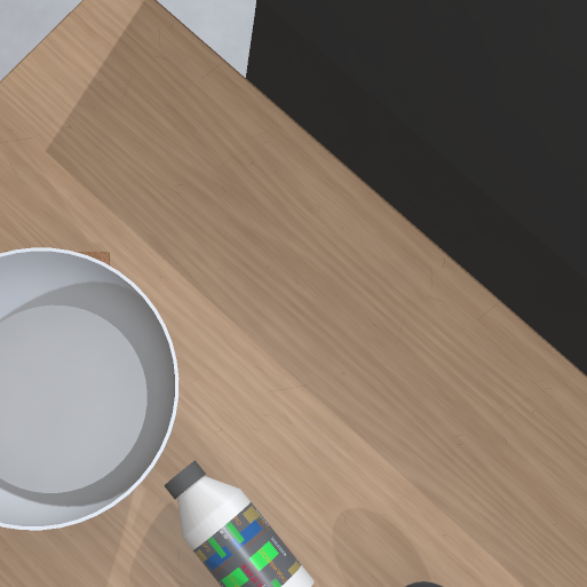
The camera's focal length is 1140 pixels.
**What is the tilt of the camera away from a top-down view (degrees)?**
12

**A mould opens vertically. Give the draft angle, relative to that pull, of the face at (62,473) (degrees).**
90

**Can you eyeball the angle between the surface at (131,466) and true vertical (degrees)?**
25

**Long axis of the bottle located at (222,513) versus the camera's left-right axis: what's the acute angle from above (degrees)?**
50

